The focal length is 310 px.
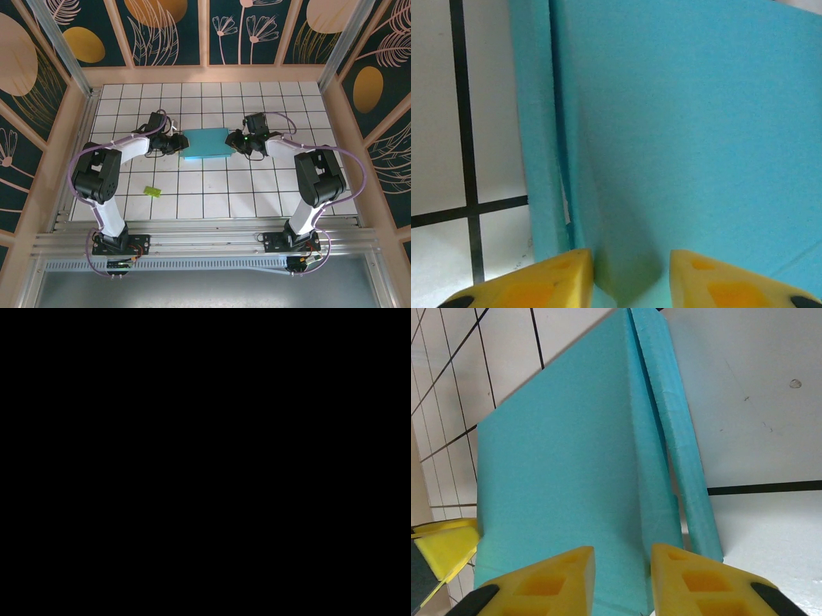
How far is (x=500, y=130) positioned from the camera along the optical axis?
0.113m

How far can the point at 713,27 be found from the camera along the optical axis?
0.134 meters

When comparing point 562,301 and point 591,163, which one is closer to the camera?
point 562,301

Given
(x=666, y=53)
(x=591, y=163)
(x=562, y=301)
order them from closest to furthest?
(x=562, y=301)
(x=591, y=163)
(x=666, y=53)

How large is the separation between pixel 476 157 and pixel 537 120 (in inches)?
1.05

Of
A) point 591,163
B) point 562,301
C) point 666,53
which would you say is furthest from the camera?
point 666,53

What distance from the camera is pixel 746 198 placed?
0.134 m

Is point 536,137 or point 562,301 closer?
point 562,301

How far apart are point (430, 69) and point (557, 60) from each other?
0.040 meters

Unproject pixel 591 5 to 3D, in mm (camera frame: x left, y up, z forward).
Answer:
(8, 48, 100)

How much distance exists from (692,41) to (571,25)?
0.178ft

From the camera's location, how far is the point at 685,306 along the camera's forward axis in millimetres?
71

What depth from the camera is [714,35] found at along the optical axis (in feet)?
0.437

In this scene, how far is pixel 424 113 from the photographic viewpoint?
99 mm

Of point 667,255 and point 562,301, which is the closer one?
point 562,301

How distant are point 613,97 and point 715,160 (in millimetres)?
53

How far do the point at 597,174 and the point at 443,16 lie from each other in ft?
0.230

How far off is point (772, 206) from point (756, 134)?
3.5 cm

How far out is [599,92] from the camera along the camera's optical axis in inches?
3.90

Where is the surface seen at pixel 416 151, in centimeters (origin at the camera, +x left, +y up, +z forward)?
(6.3, 0.1, 9.9)

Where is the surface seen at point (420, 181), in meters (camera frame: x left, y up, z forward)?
(0.063, -0.009, 0.101)

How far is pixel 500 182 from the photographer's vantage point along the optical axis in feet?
0.379

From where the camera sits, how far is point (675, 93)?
4.62 inches
